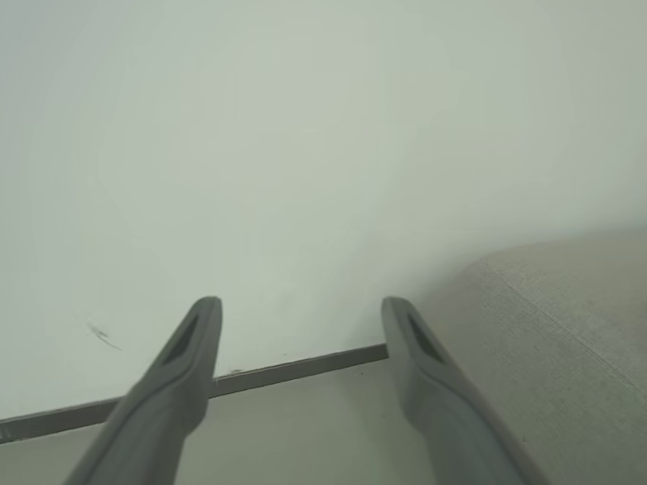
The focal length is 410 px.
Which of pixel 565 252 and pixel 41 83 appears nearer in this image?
pixel 41 83

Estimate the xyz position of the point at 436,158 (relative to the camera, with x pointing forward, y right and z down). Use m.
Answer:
(0.571, 0.156, -0.116)

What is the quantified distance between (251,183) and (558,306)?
38.6 cm

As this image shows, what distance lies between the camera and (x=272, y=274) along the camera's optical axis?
0.566m

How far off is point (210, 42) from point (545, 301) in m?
0.462

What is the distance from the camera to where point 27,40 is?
0.318 m

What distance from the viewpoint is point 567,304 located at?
47.3 centimetres

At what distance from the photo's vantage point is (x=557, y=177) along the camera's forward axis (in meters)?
0.704

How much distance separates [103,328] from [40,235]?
151 millimetres

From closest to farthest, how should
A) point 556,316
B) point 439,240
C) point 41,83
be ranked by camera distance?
point 41,83
point 556,316
point 439,240

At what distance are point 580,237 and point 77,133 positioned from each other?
90.5cm

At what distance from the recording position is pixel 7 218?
0.383 metres

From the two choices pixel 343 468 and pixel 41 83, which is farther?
pixel 343 468

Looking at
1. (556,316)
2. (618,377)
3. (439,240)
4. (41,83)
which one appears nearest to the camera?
(41,83)

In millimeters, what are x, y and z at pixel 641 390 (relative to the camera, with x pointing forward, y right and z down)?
(390, 309, 144)

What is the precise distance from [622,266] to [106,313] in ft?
2.205

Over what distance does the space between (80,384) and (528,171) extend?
0.743 metres

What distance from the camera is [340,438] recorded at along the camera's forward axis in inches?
25.13

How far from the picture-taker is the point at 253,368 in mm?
664

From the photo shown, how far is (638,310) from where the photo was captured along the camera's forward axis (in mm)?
460

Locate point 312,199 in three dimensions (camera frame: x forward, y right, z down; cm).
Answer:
(52.4, -1.4, -5.4)

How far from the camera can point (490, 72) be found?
0.524 meters

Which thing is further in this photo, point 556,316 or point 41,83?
point 556,316
